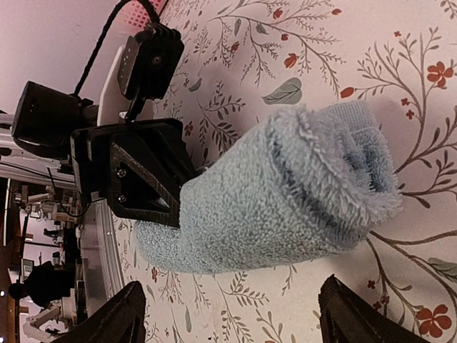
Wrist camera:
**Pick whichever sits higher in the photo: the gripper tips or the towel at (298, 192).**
The towel at (298, 192) is higher in the photo.

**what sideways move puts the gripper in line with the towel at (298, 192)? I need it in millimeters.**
That's 17mm to the right.

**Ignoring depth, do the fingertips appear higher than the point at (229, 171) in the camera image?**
No.

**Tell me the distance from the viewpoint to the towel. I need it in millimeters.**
Its depth is about 64mm.

